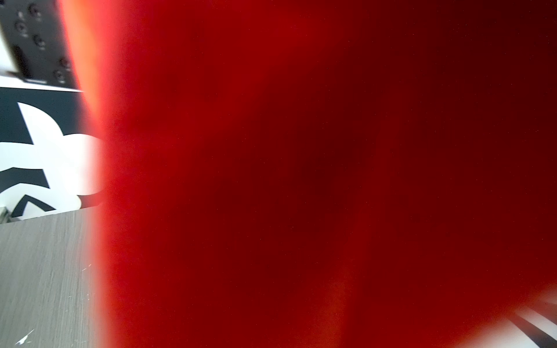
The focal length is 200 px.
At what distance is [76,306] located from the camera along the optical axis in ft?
1.20

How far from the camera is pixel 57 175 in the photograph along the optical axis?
0.56 meters

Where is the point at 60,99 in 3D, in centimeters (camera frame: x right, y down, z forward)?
(-52.3, -18.3, 49.5)

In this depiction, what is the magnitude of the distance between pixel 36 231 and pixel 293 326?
2.337ft

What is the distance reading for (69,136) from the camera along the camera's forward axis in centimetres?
53.6

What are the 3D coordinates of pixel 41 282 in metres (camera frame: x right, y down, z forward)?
(-0.447, 0.199, 0.387)

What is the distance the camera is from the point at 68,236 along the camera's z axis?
48.3 cm

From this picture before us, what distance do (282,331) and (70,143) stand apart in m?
0.74

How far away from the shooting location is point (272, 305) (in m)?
0.06

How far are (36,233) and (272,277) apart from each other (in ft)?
2.31

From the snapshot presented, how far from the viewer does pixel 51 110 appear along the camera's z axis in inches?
19.46

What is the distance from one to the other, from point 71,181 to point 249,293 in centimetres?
77.4

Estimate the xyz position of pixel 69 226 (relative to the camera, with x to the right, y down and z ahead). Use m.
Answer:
(-0.511, 0.125, 0.506)

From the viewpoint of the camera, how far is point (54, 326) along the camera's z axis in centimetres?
33.4

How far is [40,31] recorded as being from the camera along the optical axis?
4.17 inches

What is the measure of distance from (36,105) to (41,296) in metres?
0.41

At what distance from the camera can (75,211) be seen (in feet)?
1.81
